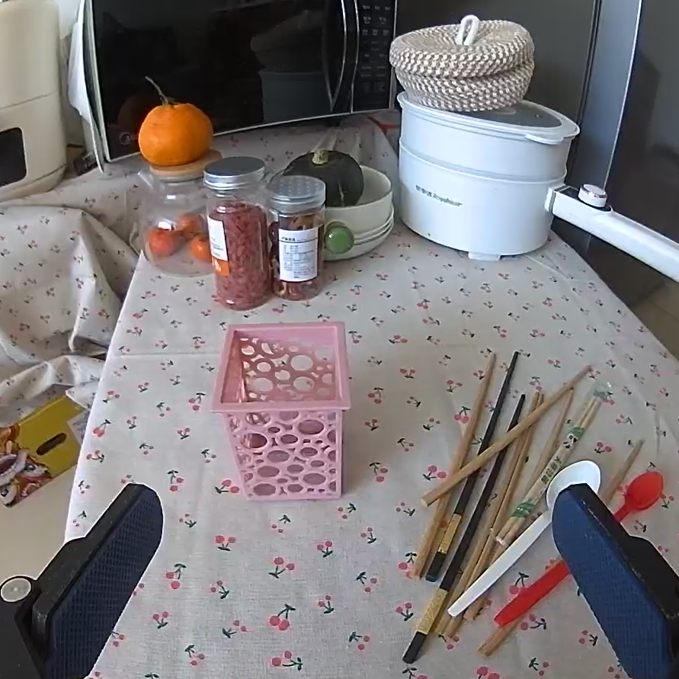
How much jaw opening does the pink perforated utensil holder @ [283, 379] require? 2.8 inches
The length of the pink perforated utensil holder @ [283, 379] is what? 4.7 inches
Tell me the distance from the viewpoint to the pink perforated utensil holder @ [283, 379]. 13.0 inches
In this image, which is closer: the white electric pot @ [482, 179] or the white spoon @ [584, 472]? the white spoon
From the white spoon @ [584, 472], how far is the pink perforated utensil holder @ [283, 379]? 9.3 inches
